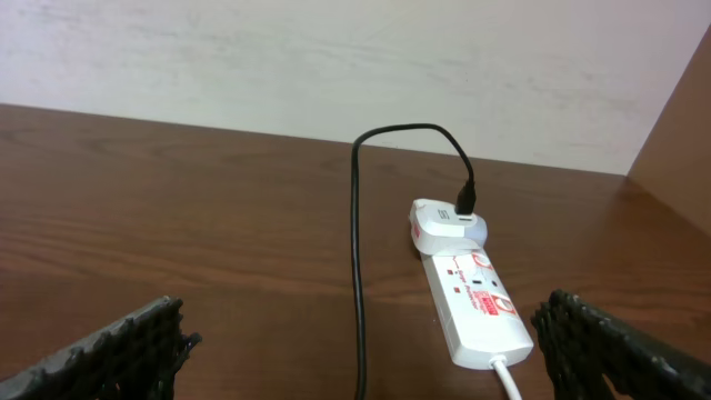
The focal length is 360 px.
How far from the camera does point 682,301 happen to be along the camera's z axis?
0.383 m

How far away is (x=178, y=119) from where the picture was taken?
590mm

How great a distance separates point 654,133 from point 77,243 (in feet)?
2.810

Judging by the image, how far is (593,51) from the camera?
55.8 cm

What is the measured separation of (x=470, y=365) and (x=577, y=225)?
1.056 ft

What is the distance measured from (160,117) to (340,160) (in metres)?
0.306

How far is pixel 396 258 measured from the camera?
1.237 ft

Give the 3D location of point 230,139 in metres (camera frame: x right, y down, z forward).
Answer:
(-0.192, -0.093, 0.570)

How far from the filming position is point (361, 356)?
0.897ft

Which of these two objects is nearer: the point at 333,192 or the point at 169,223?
the point at 169,223

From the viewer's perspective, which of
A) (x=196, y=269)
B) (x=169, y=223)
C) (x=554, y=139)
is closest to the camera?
(x=196, y=269)

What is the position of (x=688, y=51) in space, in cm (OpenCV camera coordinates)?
(52.8, -23.0, 56.2)

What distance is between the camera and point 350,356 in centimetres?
27.3

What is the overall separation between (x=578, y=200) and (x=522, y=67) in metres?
0.226

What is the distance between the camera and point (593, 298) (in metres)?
0.366

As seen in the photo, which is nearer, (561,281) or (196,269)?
(196,269)

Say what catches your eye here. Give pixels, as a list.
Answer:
- cable (358, 256)

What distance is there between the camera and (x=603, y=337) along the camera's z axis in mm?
70
